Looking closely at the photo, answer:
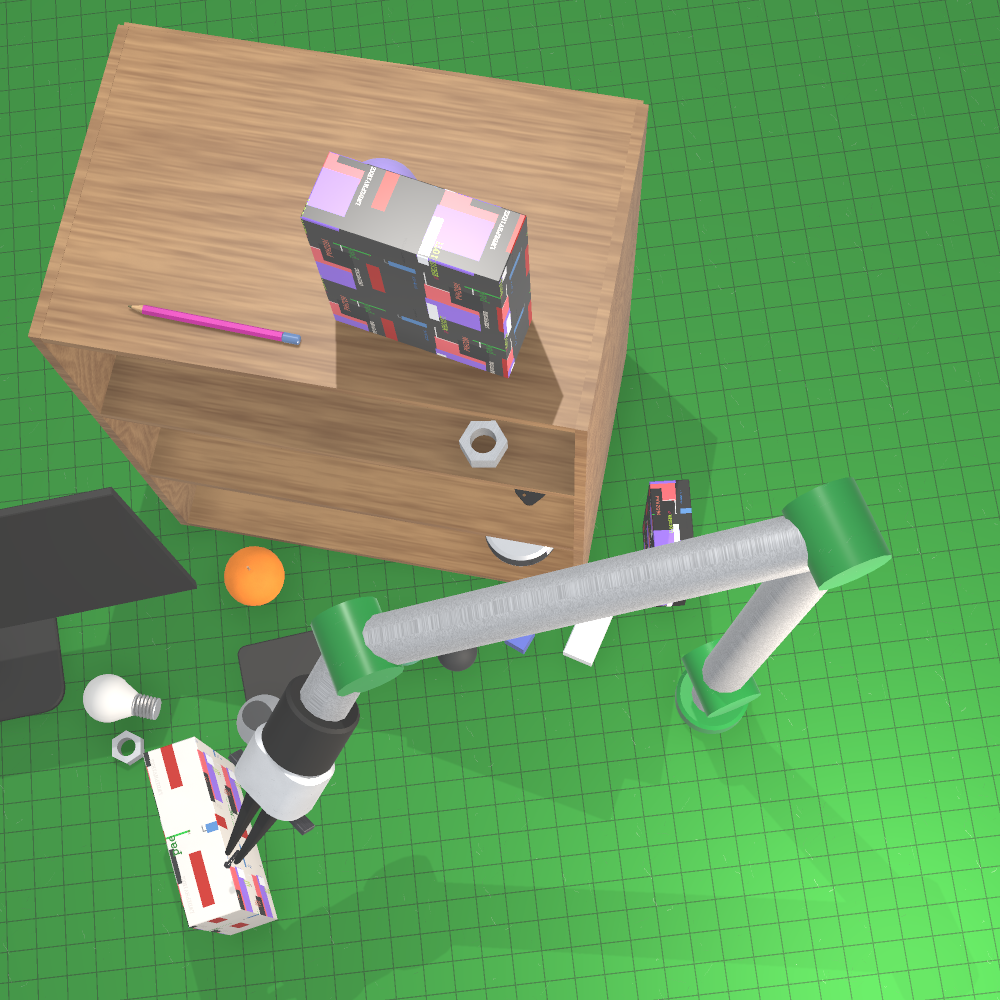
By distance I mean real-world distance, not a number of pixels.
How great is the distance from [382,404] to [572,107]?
32.9 cm

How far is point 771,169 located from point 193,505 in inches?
31.80

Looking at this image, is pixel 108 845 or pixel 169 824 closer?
pixel 169 824

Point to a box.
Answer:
(202, 837)

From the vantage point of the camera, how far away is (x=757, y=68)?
2105 mm

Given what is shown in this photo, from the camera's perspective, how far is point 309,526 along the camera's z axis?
6.391 feet

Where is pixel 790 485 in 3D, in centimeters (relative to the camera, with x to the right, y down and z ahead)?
(33.5, -1.7, 195.0)

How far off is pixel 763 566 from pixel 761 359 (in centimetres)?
74.7

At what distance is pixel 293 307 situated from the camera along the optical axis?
4.616ft

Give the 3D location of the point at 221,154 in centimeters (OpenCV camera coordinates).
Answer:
(-23.9, -29.7, 145.0)

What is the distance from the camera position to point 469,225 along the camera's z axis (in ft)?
3.97

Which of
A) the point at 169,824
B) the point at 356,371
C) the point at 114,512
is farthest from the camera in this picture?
the point at 169,824

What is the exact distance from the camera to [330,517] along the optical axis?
1950 millimetres

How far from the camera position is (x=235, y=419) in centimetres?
158.3

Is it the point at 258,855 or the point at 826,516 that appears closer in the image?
the point at 826,516

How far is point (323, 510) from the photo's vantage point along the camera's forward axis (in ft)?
6.41

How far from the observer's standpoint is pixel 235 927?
1770 millimetres

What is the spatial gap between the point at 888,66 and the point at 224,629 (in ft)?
3.50
